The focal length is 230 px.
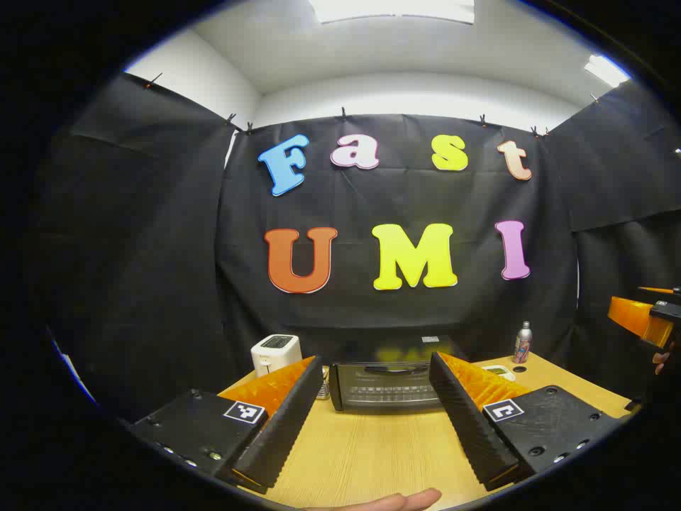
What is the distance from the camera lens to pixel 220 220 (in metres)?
0.905

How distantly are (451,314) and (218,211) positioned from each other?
3.599 ft

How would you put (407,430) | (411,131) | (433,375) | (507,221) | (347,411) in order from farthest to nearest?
1. (411,131)
2. (507,221)
3. (347,411)
4. (407,430)
5. (433,375)

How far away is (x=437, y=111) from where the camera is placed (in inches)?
36.29

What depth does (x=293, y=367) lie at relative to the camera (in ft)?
0.404

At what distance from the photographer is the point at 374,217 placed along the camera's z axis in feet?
2.952

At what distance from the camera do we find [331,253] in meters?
0.889

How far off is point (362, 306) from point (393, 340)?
257 mm

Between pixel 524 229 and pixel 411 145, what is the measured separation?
0.673 metres

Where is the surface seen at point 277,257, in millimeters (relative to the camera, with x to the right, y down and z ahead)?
(-263, 7, 911)

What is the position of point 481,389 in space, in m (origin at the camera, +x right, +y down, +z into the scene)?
(0.065, 0.075, 0.076)

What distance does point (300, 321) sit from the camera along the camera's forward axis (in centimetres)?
86.5

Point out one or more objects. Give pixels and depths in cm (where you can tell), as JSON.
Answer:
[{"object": "white toaster", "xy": [276, 353], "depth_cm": 58.5}, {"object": "electric oven", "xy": [387, 384], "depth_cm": 43.1}, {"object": "wooden tabletop", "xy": [381, 447]}, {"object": "small metal bottle", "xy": [523, 342], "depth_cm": 51.2}, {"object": "small white dish", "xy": [498, 370]}]

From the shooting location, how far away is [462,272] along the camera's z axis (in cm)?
78.1

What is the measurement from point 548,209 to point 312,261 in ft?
3.626

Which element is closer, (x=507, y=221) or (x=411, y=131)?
(x=507, y=221)

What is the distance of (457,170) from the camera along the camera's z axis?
2.816 feet

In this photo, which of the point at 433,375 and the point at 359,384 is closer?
the point at 433,375
